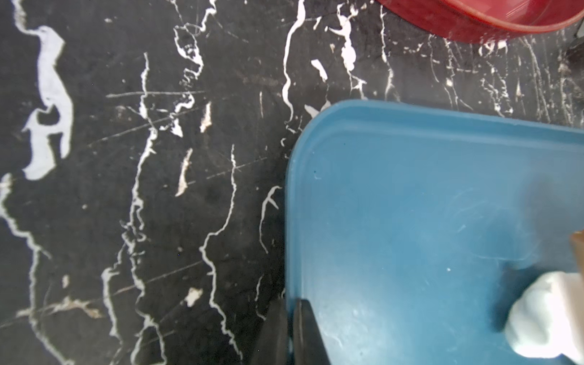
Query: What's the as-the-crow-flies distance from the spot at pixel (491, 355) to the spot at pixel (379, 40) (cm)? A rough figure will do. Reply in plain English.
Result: My estimate is 17 centimeters.
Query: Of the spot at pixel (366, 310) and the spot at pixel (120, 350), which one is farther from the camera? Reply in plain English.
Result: Looks like the spot at pixel (366, 310).
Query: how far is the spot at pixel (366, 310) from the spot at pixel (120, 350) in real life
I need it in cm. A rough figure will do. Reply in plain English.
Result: roughly 10 centimeters
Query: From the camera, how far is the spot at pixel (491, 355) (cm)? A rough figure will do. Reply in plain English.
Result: Approximately 13 centimeters.
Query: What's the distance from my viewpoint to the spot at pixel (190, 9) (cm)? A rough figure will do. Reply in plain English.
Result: Roughly 10 centimeters from the viewpoint.
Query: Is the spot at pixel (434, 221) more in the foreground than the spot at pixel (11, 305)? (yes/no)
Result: No
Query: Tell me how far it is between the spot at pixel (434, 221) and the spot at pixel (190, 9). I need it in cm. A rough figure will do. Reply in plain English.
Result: Straight line: 15 centimeters.
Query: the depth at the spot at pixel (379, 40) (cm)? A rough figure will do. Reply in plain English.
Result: About 13 centimeters from the camera.
